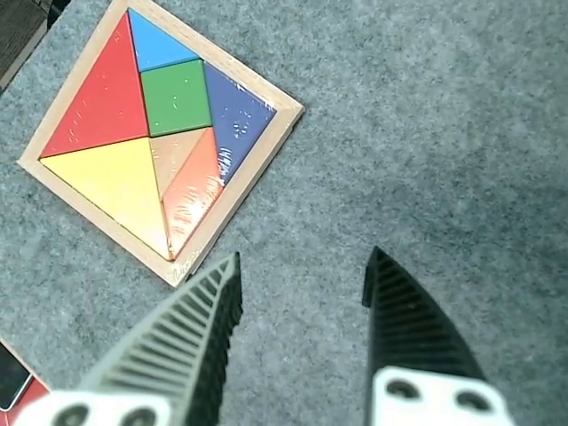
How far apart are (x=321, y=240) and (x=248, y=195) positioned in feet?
0.15

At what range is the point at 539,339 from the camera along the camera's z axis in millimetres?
201

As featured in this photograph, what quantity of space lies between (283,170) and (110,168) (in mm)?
94

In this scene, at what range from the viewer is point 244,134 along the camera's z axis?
0.680ft

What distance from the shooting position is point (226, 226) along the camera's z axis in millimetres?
220

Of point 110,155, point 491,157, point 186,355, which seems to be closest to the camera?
point 186,355

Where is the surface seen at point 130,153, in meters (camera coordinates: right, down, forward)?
(-0.082, -0.033, 0.216)

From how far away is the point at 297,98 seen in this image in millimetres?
210

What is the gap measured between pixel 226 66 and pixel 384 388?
17.7cm

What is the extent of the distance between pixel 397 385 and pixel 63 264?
0.707 feet

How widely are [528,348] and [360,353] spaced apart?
83 mm

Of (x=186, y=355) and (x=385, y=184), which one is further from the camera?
(x=385, y=184)

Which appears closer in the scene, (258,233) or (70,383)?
(258,233)

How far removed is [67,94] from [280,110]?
11.9cm

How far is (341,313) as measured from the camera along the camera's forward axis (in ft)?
0.69

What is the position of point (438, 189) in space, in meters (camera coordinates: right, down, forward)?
(0.078, -0.013, 0.202)

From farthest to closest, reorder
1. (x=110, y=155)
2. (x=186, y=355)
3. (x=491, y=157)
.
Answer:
(x=110, y=155), (x=491, y=157), (x=186, y=355)

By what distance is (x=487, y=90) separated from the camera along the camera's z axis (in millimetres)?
196

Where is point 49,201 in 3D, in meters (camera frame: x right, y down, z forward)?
(-0.134, -0.008, 0.230)

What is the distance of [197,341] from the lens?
0.299ft

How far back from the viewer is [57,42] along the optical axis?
0.23 metres

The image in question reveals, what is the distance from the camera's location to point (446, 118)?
0.653 ft

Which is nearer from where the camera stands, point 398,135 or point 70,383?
point 398,135
